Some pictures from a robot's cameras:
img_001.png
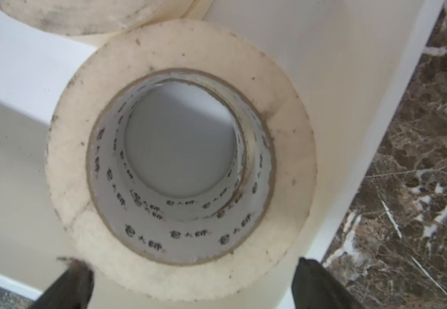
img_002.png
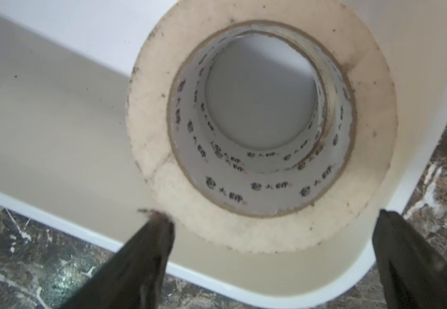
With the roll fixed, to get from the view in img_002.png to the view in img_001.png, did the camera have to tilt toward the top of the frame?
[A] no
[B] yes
B
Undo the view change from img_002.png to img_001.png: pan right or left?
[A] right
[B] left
B
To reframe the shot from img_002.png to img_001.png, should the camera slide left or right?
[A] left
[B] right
B
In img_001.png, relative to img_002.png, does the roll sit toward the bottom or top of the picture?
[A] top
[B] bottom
B
